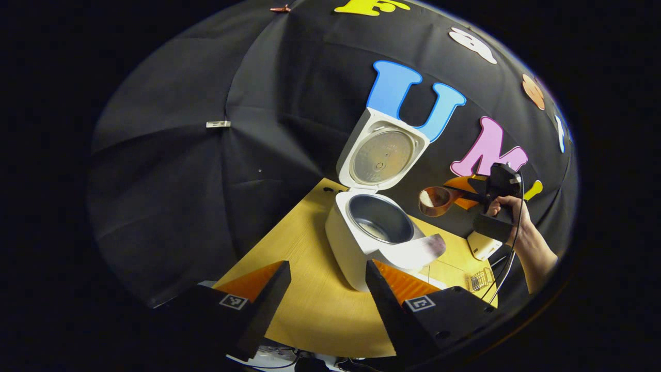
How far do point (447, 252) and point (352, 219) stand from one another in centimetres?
58.6

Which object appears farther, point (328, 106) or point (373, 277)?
point (328, 106)

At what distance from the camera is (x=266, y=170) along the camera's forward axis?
2.263 feet

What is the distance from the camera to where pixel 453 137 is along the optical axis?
0.43 meters

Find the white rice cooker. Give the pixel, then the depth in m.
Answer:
(361, 248), 0.299 m

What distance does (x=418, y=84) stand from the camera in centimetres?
37.0

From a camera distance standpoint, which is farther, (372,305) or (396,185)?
(396,185)

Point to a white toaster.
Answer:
[483,245]

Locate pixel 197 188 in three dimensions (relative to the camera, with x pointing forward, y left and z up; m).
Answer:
(0.468, 0.495, 0.007)

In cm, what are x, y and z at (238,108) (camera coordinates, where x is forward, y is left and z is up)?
(47.0, 33.9, 34.1)

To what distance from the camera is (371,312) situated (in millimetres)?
277

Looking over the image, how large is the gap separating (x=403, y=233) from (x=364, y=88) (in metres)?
0.53

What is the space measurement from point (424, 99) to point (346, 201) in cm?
45.0

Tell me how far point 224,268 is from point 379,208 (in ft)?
2.98

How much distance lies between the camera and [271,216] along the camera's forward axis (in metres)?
0.84

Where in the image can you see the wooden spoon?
(434,200)

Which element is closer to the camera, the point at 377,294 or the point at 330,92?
the point at 377,294

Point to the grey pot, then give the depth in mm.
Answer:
(379, 225), 524 mm

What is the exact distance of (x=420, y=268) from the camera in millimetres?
256

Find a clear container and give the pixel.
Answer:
(444,268)

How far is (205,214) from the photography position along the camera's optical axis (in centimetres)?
53.6

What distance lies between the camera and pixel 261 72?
1.395ft

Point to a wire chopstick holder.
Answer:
[479, 282]
